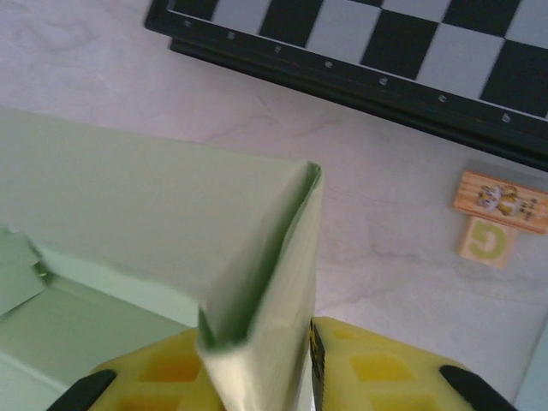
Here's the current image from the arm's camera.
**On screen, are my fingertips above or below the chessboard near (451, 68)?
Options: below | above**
below

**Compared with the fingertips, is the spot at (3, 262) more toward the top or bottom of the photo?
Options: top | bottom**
top

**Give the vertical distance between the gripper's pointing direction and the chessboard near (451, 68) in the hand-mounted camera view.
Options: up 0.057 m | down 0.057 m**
up 0.057 m

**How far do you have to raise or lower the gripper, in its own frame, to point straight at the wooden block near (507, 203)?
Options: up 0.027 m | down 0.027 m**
down 0.027 m

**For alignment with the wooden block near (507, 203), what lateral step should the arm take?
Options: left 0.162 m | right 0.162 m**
right 0.162 m

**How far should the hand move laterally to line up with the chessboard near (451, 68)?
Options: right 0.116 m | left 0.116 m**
right 0.116 m

